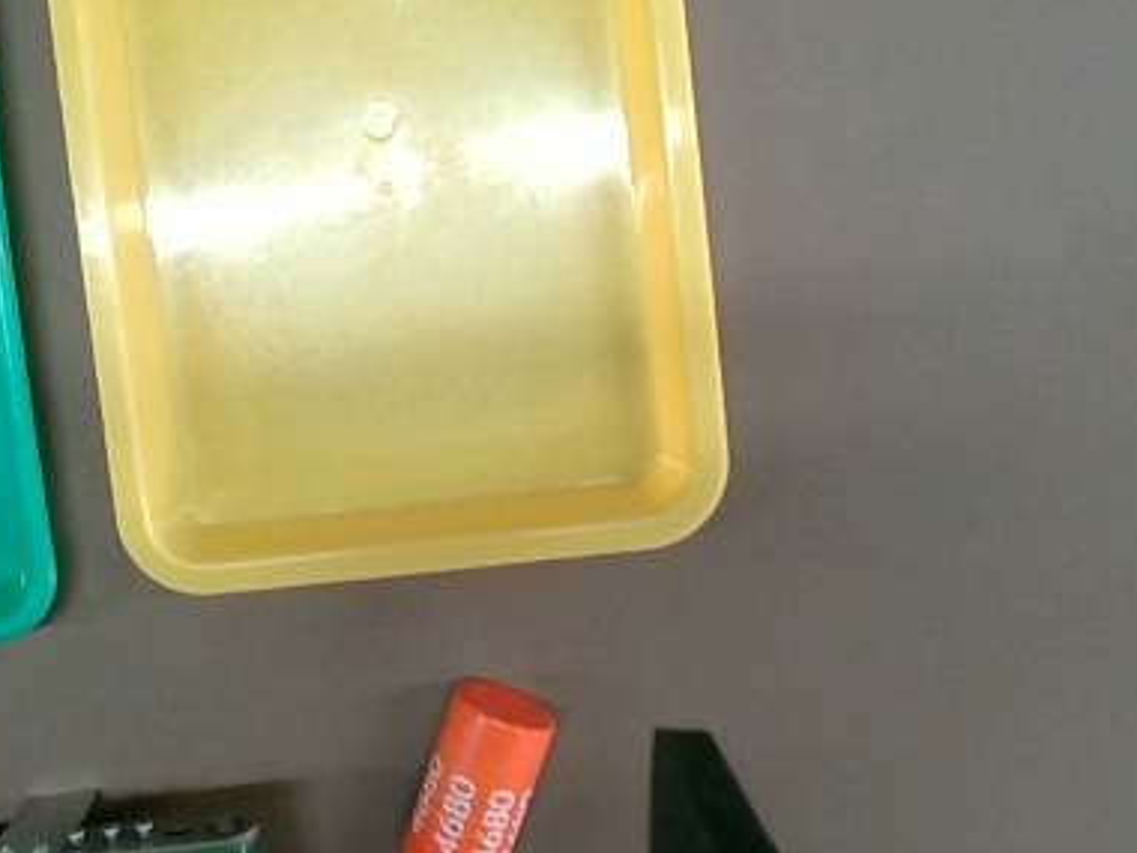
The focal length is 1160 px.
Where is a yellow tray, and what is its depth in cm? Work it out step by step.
Location: (369, 22)
Opposite edges: (79, 212), (695, 141)
Span in the image = sqrt((695 - 79)**2 + (212 - 141)**2) = 620 px
Real span ~ 26.2 cm
Depth = focal length * real span / span in the image = 1160 * 26.2 / 620 = 49.0 cm
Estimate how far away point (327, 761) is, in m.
0.53
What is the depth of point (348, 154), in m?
0.52
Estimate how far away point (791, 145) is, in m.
0.51
